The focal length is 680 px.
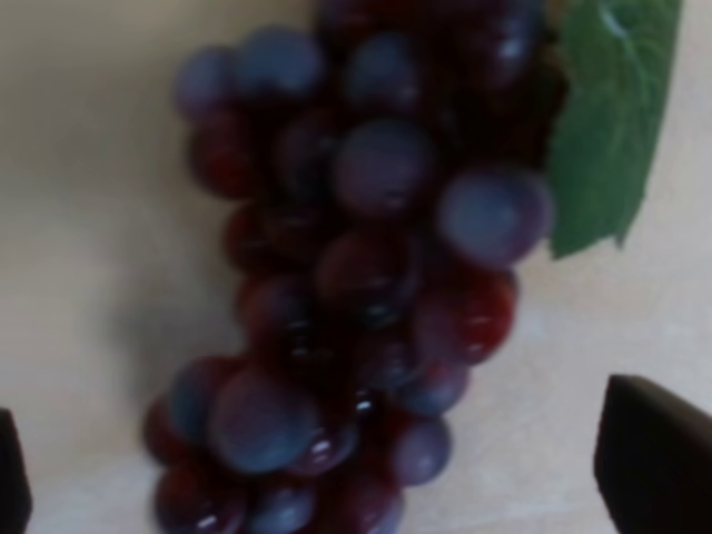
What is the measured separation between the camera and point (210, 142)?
0.13 meters

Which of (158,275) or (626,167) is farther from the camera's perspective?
(158,275)

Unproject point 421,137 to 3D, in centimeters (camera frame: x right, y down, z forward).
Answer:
(1.0, -2.4, 11.5)

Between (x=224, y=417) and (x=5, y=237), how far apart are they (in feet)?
0.27

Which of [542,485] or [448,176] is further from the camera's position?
[542,485]

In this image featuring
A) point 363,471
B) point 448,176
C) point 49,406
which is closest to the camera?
point 448,176

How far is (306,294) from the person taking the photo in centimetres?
12.9

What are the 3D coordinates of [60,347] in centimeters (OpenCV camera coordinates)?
(-7.8, 1.7, 17.7)

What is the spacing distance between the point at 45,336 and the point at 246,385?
78 mm

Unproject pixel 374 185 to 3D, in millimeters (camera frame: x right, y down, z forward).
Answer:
(2, -16, 113)

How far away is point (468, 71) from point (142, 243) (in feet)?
0.30

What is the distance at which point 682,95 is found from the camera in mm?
168

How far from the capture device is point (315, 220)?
13.1 centimetres

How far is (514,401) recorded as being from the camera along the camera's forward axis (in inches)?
7.70

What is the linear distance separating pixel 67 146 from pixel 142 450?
84mm

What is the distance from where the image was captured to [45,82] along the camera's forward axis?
0.15m

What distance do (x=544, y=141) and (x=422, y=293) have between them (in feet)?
0.13

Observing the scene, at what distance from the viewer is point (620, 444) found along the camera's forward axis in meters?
0.11

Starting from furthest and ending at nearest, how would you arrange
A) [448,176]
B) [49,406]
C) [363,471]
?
[49,406]
[363,471]
[448,176]

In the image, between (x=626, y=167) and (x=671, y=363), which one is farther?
(x=671, y=363)

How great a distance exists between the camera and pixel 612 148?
0.442 feet

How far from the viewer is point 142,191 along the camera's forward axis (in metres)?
0.16

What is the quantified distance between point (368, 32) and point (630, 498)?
0.09 m
